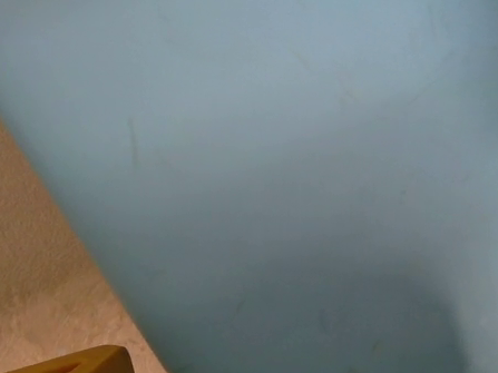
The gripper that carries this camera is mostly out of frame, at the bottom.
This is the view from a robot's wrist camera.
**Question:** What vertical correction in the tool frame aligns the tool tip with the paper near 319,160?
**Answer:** 4 cm up

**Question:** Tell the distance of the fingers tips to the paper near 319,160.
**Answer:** 4 cm

